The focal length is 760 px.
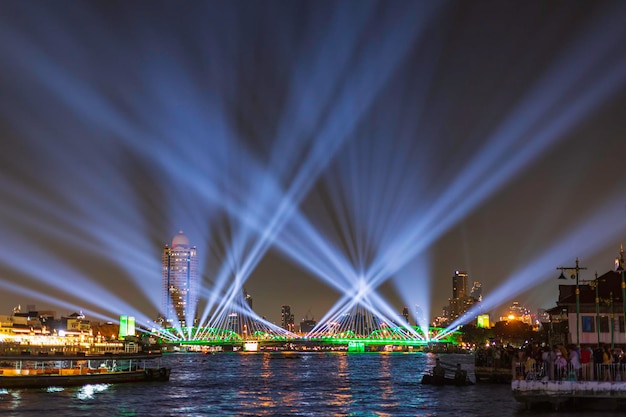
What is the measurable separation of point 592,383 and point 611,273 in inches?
1265

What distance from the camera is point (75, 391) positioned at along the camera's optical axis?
7131cm

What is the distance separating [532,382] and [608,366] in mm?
3984

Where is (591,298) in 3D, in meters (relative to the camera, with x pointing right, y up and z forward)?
(22.89, -7.40, 62.81)

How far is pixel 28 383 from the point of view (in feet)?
237

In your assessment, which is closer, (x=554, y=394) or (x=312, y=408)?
(x=554, y=394)

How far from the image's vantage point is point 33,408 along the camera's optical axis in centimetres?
5416

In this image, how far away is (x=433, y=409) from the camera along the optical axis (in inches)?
2080

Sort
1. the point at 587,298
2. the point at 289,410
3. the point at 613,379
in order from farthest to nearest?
the point at 587,298 > the point at 289,410 > the point at 613,379

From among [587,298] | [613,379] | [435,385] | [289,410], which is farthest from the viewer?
[435,385]

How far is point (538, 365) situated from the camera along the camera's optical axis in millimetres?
43219

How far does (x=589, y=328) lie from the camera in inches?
2432

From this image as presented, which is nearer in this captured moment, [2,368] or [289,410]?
[289,410]

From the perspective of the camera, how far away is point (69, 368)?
3068 inches

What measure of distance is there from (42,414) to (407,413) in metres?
24.2

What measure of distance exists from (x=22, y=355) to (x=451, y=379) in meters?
41.9

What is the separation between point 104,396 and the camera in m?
65.5

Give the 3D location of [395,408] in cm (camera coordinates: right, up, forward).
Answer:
(587, -1424, 5441)

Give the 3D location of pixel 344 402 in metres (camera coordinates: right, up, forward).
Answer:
(2.47, -15.18, 59.81)

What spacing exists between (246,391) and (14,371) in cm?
2218

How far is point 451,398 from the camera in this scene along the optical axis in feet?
199

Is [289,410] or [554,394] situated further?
[289,410]

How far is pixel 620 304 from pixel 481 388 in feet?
49.2
